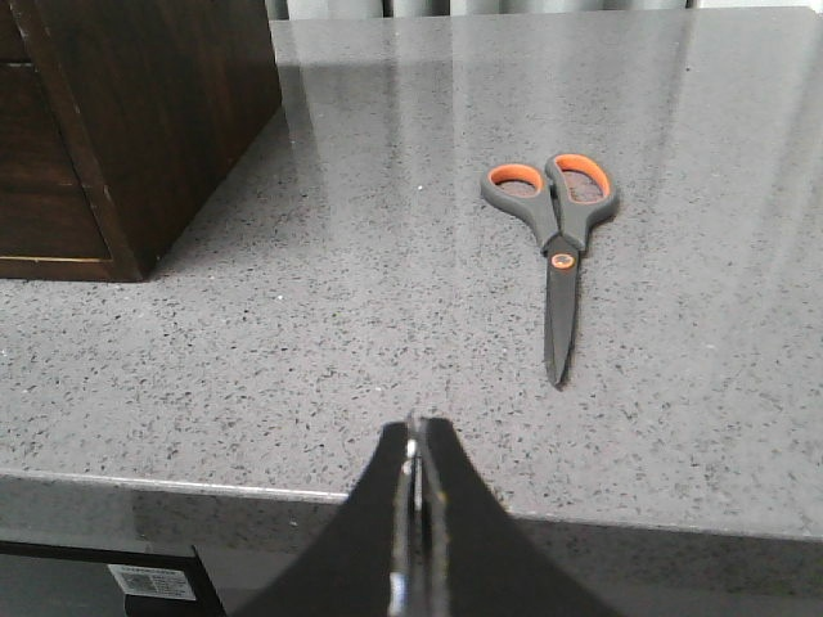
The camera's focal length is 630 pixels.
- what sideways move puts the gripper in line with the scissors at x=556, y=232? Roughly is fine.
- right by 3 inches
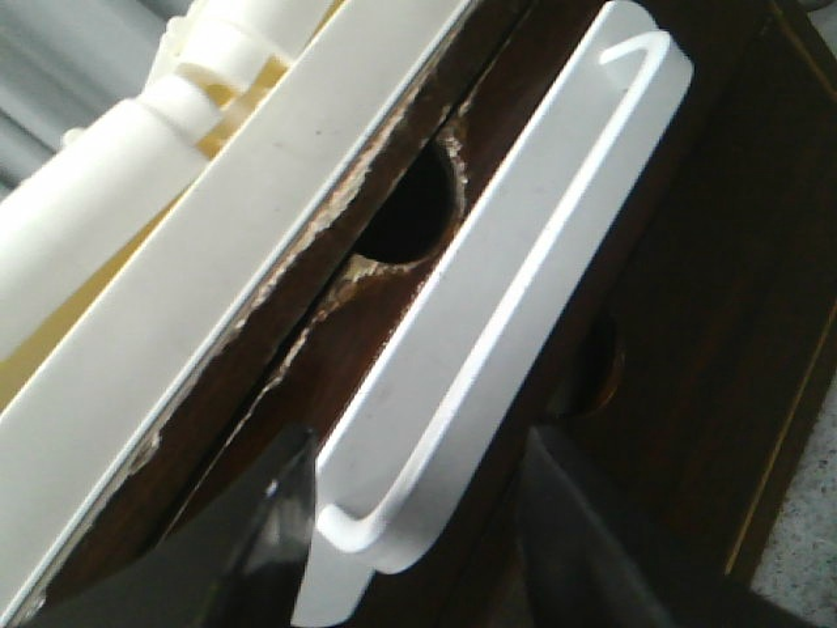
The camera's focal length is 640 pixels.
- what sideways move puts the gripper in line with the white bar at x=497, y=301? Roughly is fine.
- right by 1 inch
